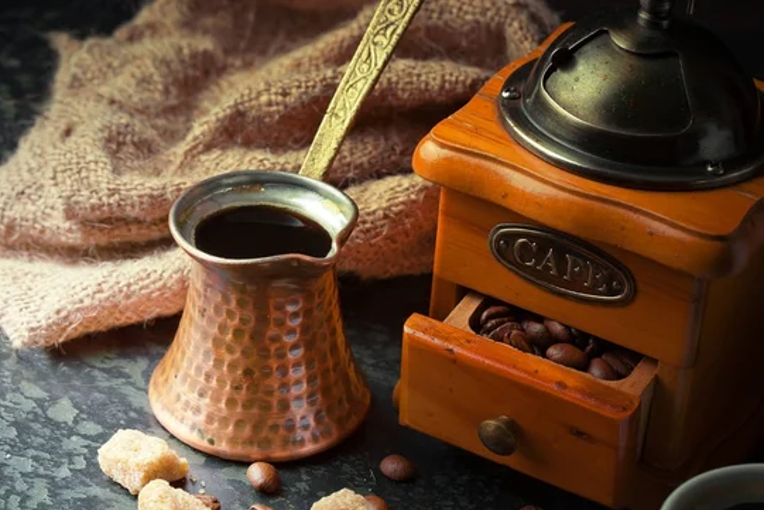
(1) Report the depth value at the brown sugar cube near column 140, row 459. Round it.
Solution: 0.77 metres
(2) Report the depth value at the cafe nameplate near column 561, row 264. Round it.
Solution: 0.75 metres
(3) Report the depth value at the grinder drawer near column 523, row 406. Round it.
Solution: 0.75 metres
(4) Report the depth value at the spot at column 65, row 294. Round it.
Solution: 0.84 metres
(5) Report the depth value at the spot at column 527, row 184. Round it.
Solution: 0.74 metres
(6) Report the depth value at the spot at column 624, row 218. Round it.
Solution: 0.72 metres
